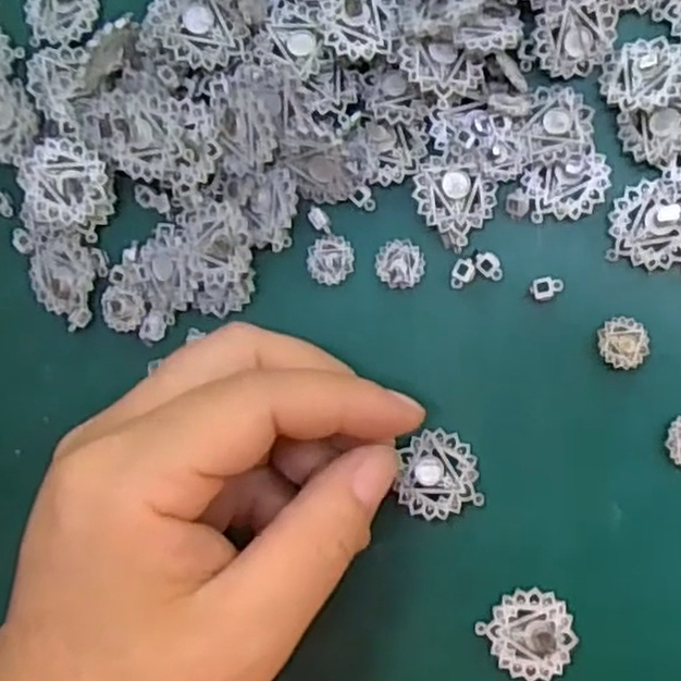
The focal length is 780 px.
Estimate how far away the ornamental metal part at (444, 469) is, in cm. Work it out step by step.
Endpoints: (440, 428), (440, 521)
Actual span ≈ 2.6 cm
Apparent span = 521 - 428 = 93 px
Distance = focal length × actual span / apparent span = 780 × 2.6 / 93 = 21.8 cm
